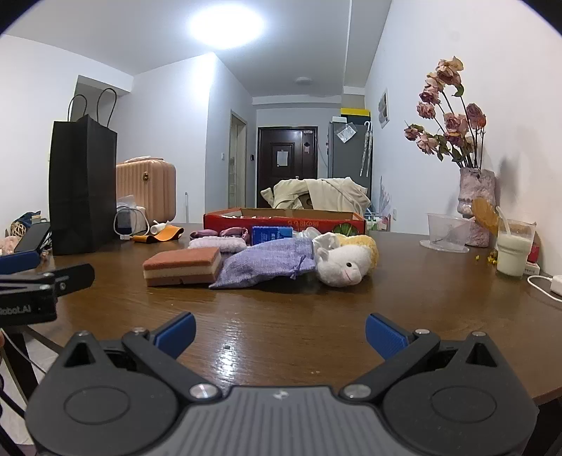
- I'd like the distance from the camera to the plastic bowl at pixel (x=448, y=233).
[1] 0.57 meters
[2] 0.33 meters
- [1] 0.57 meters
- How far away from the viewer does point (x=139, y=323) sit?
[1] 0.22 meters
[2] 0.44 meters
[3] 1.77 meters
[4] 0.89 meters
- [1] 0.22 meters
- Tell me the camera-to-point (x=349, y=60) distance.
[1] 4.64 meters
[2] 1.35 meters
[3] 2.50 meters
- [3] 2.50 meters
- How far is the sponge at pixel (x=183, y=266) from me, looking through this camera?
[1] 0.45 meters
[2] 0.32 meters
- [2] 0.32 meters
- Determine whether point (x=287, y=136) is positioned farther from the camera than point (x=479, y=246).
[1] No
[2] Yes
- [2] Yes
